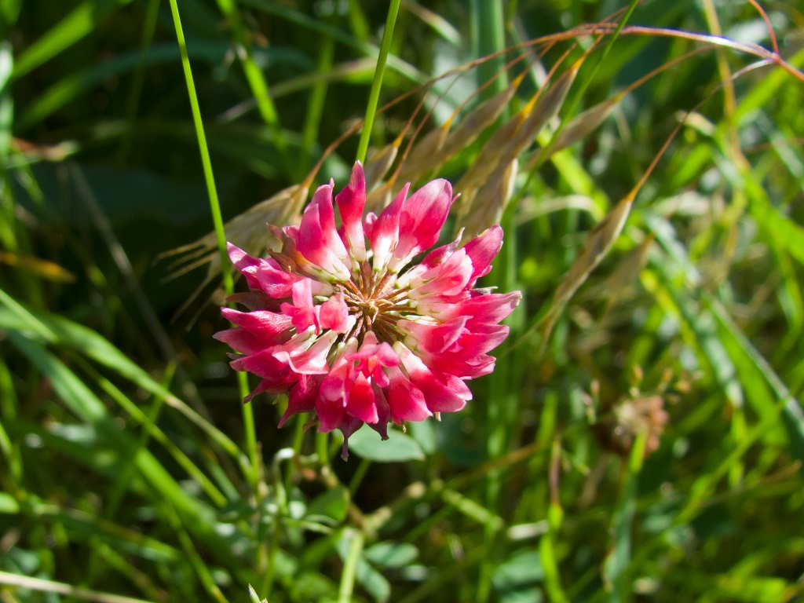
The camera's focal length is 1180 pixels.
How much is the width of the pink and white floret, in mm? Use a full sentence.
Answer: A gripper closing on the pink and white floret needs an opening of about 24 mm.
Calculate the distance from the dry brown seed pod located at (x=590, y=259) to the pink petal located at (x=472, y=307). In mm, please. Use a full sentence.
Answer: Measured point to point, the dry brown seed pod located at (x=590, y=259) and the pink petal located at (x=472, y=307) are 20 mm apart.
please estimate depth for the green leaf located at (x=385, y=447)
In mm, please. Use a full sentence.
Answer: The distance between the lens and the green leaf located at (x=385, y=447) is 117 mm.
